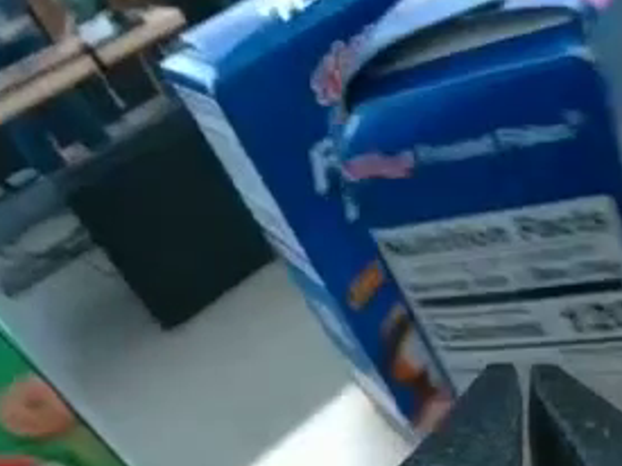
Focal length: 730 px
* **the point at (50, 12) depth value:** 276.7 centimetres
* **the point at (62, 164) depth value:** 290.2 centimetres
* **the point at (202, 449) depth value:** 191.3 centimetres
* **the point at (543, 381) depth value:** 9.2 centimetres
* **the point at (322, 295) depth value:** 17.5 centimetres
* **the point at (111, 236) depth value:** 235.9 centimetres
